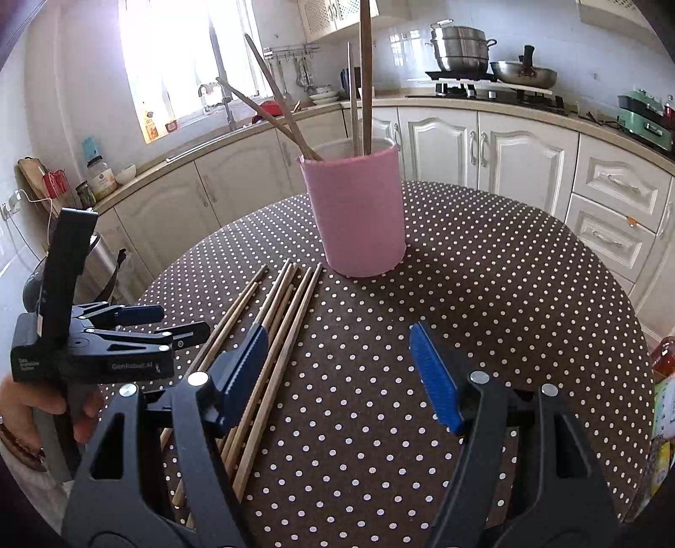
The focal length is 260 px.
Quick one: is the cup seen at [357, 211] under 18 cm wide? Yes or no? -> yes
Longest visible extent of the cup seen at [357, 211]? In cm, please. Just the number. -> 13.1
How far do you reckon the cup seen at [357, 211] is from the loose chopsticks seen at [279, 342]? In cm, please. Just the number. -> 12.2
